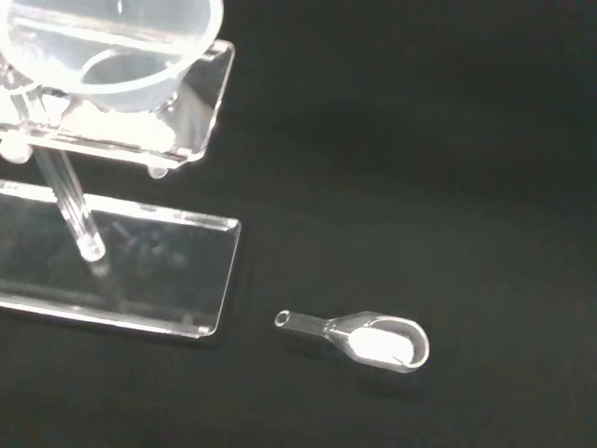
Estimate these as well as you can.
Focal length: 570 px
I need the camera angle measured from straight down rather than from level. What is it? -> 33°
